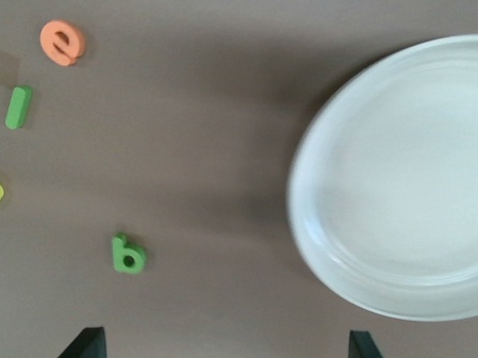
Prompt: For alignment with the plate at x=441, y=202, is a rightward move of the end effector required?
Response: yes

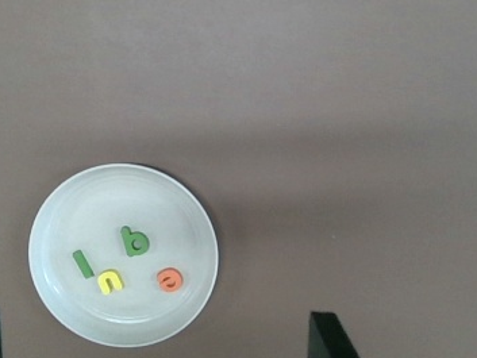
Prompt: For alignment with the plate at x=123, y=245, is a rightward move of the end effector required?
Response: no

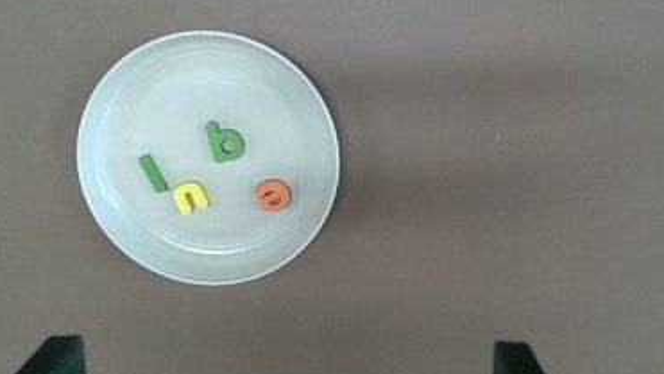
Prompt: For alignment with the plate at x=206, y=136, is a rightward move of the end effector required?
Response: no

